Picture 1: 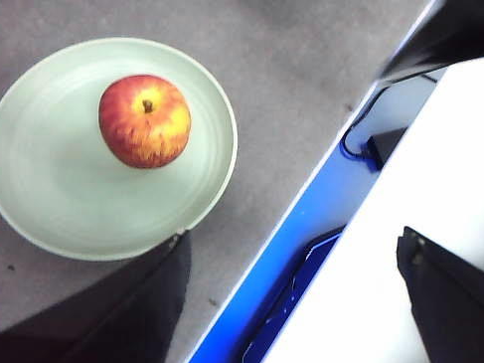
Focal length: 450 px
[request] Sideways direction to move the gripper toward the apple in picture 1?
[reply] left
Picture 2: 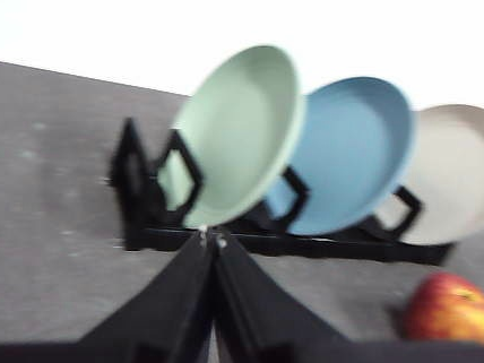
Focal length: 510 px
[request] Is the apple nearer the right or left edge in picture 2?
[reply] right
